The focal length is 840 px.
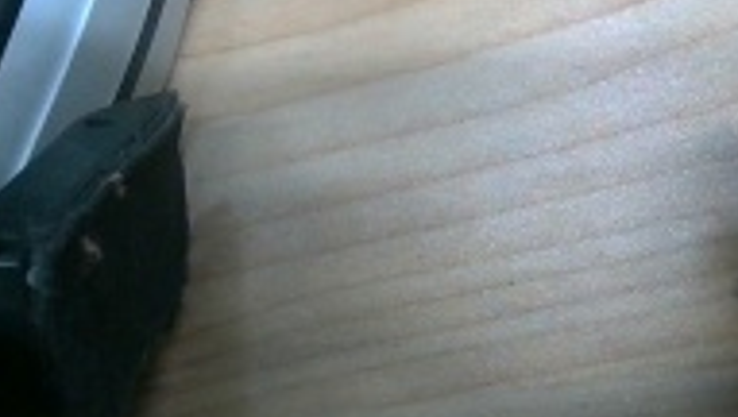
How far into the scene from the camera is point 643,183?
10.7 centimetres

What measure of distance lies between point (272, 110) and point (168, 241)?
0.034 m

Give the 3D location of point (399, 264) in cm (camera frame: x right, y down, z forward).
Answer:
(0.4, 0.7, 10.5)

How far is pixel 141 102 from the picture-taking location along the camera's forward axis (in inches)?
3.42

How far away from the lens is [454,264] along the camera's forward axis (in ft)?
0.342

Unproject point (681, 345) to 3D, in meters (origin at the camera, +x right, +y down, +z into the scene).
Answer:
(0.037, 0.016, 0.100)

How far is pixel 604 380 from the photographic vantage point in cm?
9.9

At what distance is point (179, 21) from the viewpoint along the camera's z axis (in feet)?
0.375

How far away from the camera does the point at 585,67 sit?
11.4 centimetres

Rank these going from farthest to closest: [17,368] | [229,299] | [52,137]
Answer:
[229,299], [52,137], [17,368]

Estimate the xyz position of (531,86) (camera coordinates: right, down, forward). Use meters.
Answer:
(0.022, -0.017, 0.113)

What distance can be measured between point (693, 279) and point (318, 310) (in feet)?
0.150

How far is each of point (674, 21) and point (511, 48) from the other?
0.024m

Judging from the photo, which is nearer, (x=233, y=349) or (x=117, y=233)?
(x=117, y=233)

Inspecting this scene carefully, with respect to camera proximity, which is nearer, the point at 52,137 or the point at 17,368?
the point at 17,368

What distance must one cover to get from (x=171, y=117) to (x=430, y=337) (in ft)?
0.132

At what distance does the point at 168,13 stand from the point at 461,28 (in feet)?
0.132

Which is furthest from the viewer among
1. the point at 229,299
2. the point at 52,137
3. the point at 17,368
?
the point at 229,299

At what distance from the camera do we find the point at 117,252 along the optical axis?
7.3 cm

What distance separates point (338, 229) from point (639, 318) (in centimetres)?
3.8

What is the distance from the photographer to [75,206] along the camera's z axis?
0.218 ft

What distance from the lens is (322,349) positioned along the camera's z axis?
0.101 meters

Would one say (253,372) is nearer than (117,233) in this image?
No
